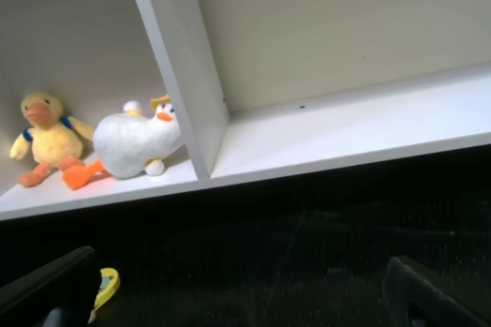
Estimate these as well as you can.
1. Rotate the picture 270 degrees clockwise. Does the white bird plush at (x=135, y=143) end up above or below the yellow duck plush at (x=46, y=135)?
above
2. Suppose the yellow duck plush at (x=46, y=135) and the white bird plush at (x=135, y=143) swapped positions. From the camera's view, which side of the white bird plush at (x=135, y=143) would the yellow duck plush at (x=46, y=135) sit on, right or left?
right
